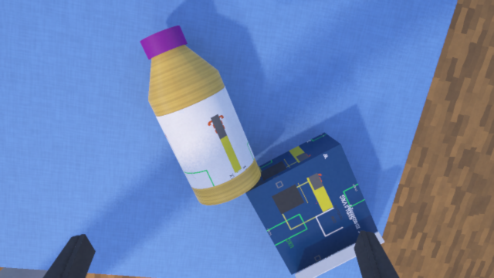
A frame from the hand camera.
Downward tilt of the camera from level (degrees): 73
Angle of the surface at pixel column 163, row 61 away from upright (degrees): 56
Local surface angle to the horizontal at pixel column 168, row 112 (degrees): 31
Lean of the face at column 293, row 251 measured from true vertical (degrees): 90
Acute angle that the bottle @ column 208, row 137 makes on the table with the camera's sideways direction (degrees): 68
